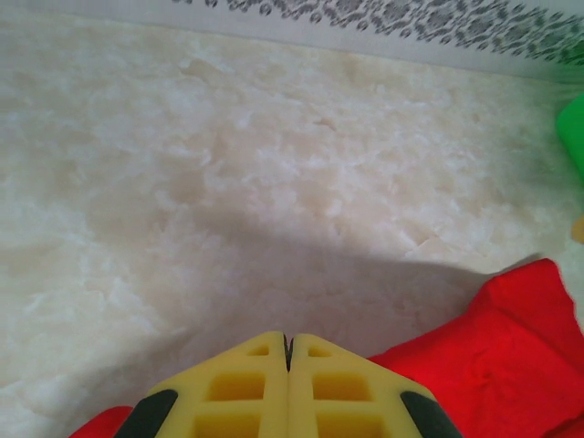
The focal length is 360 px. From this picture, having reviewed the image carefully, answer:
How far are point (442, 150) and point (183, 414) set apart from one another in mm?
468

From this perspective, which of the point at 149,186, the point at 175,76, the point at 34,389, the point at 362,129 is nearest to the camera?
the point at 34,389

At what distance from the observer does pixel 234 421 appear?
6.1cm

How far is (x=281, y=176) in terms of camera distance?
385 mm

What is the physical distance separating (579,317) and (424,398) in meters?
0.501

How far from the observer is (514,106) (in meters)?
0.518

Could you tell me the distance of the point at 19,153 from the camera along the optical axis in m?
0.325

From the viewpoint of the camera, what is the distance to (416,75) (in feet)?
1.596

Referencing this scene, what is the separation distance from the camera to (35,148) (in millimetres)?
330

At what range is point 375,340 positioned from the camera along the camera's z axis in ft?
1.164

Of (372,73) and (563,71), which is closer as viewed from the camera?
(372,73)

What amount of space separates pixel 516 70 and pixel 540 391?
439mm

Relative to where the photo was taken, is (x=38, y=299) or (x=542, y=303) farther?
(x=542, y=303)

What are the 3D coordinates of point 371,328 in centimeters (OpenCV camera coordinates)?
(8.6, 10.7, 35.8)

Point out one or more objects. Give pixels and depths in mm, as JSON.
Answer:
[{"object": "red t-shirt", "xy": [511, 338], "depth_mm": 387}]

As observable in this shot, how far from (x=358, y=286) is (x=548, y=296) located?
24.2 cm

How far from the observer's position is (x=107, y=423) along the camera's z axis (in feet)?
0.858

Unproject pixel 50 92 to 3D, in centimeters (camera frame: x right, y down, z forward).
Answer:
(-23.2, -12.7, 35.0)
